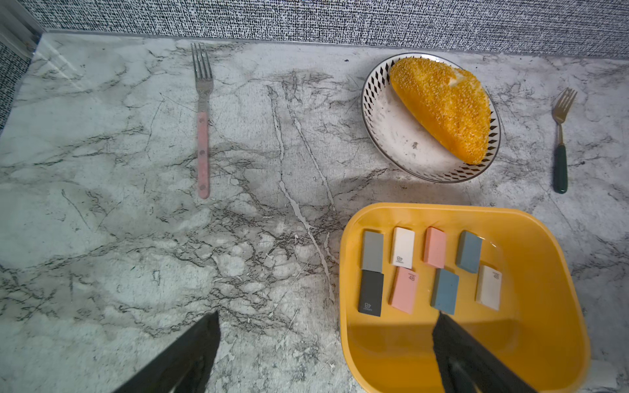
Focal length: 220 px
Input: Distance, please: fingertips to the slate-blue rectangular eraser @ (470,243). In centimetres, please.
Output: 26.3 cm
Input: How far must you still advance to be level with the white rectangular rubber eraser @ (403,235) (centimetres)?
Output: 16.2 cm
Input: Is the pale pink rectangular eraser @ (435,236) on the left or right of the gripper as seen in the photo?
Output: Right
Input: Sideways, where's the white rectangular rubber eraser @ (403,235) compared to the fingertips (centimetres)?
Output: 10.1 cm to the right
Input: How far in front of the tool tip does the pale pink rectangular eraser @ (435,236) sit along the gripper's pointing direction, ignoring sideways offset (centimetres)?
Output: 16.4 cm
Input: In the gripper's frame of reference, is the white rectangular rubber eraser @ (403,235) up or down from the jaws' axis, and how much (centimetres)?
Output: 7.0 cm down
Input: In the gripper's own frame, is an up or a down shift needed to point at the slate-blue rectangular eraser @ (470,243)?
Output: Down
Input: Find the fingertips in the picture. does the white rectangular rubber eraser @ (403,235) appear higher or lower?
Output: Higher
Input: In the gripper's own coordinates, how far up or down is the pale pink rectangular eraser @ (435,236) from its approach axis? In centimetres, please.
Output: 7.3 cm down
